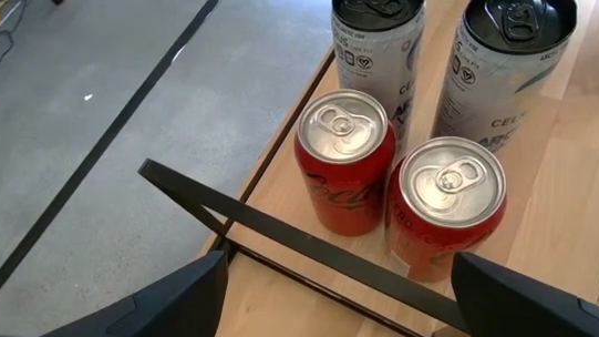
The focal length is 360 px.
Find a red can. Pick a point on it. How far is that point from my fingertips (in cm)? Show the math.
Where the fingertips would meet: pixel (338, 265), depth ≈ 11.0 cm
Red can: pixel (446, 205), depth ≈ 18.8 cm
Ahead = object depth - fingertip depth = 18.8 - 11.0 = 7.8 cm
Right of the fingertips ≈ 6.4 cm
Down from the fingertips ≈ -1.8 cm
Total distance = sqrt(ahead^2 + right^2 + down^2) = sqrt(7.8^2 + 6.4^2 + (-1.8)^2) = 10.2 cm
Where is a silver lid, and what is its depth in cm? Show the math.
Pixel: (342, 128)
Edges: (304, 146), (381, 107)
Apparent span = sqrt((381 - 304)^2 + (146 - 107)^2) = 86 px
Actual span ≈ 5.3 cm
Distance = focal length * actual span / apparent span = 360 * 5.3 / 86 = 22.2 cm
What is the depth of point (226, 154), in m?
1.420
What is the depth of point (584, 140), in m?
0.361
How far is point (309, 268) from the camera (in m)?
0.315
